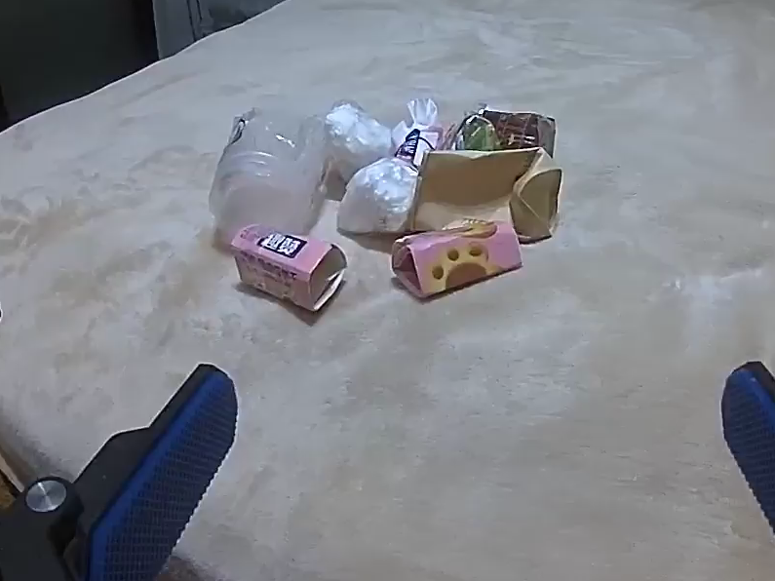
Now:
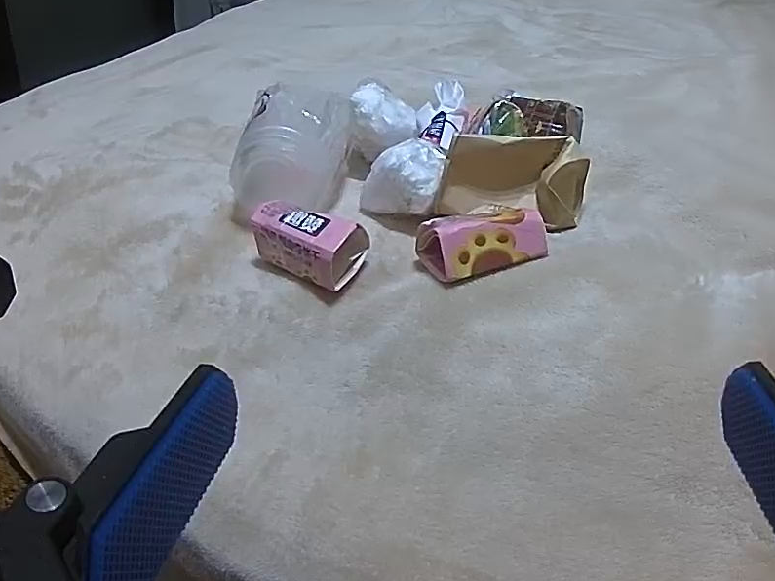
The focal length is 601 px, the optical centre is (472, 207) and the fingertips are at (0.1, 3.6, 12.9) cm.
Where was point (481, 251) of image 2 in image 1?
[454, 266]
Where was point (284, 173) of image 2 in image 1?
[262, 197]
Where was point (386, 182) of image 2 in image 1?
[361, 202]
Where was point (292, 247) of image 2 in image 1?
[272, 269]
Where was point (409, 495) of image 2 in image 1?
[391, 506]
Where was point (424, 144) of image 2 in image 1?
[397, 163]
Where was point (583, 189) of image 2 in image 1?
[557, 199]
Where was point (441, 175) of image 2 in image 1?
[414, 193]
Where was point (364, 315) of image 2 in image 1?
[343, 333]
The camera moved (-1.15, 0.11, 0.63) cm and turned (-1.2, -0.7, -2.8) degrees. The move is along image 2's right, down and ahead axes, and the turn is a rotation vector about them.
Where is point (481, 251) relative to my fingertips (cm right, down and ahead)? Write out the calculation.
Same point in image 1: (454, 266)
Lens distortion: small
Without the rotation = (454, 266) rotated by (1.2, 0.7, 2.8) degrees = (459, 253)
Disparity in x = 459 - 481 = -22 px
Pixels from centre = 459 - 472 = -13 px
Depth = (focal length * move right - pixels from centre * move ahead) / disparity = (601 * (-1.15) - (-13) * 0.63) / (-22) = (-691.15 - (-8.19)) / (-22) = -682.96 / (-22) = 31.0 cm
Right of the camera = (x - centre x) * depth / focal length = (481 - 472) * 31.0 / 601 = 0.5 cm
Down from the camera = (y - centre y) * depth / focal length = (251 - 207) * 31.0 / 601 = 2.3 cm
From the fingertips = (right, down, depth) - fingertips = (0.5, 2.3, 31.0) - (0.1, 3.6, 12.9) = (0.4, -1.3, 18.1) cm
Between the fingers? no
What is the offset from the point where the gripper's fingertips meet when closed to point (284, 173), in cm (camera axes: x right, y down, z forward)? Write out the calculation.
Same point in image 1: (262, 197)
Lens distortion: too large to triangulate
Depth by eye: about 33.7 cm
Right of the camera: about -11.0 cm
Down from the camera: about -2.0 cm
From the fingertips = (right, down, depth) - fingertips = (-11.0, -2.0, 33.7) - (0.1, 3.6, 12.9) = (-11.1, -5.6, 20.8) cm
Between the fingers? no
